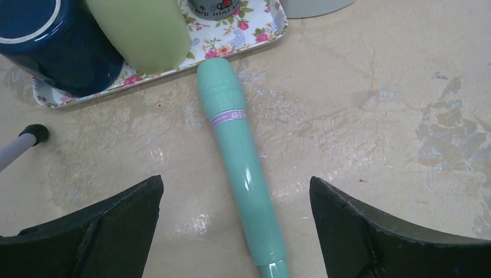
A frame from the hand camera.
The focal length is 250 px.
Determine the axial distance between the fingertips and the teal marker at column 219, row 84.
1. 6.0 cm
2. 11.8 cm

2

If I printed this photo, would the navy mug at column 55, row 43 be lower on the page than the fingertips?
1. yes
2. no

2

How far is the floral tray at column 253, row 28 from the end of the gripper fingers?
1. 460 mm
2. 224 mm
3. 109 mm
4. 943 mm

2

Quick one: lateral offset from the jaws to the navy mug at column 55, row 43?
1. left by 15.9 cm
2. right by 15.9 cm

1

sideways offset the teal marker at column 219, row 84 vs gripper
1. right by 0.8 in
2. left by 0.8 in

2

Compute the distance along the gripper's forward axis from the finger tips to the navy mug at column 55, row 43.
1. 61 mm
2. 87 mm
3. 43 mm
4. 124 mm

4

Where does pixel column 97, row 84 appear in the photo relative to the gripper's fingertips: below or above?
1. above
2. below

1

